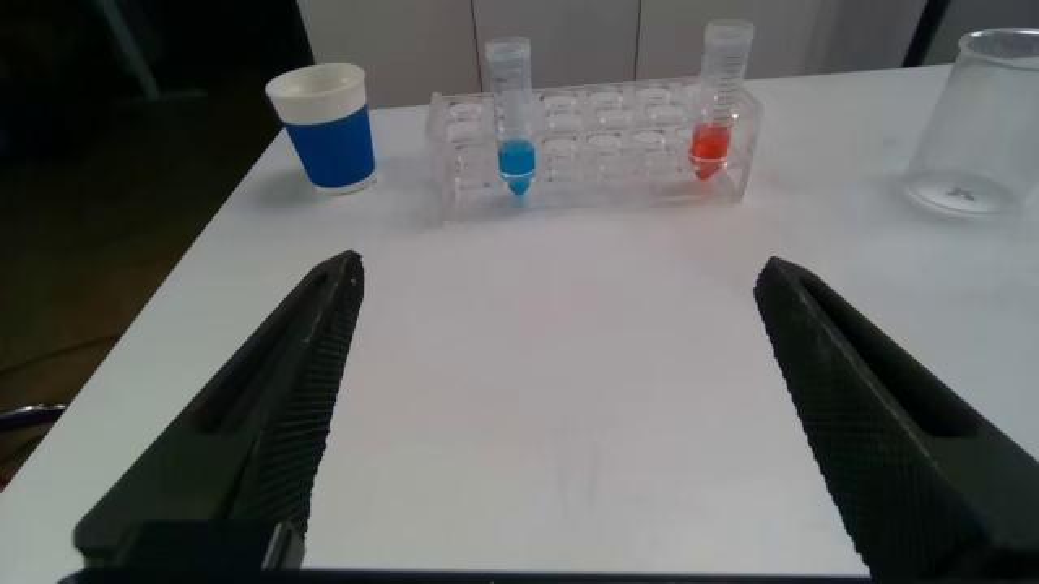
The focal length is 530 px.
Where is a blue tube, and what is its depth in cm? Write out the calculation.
Position in the image: (512, 120)
Endpoints: (507, 38), (514, 195)
Span in pixels = √((514 - 507)² + (195 - 38)²) = 157 px
Physical span ≈ 11.1 cm
Distance = focal length × physical span / span in pixels = 530 × 11.1 / 157 = 37.5 cm
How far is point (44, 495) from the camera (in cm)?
25.8
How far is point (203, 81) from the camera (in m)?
2.99
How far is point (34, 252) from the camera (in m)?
1.84
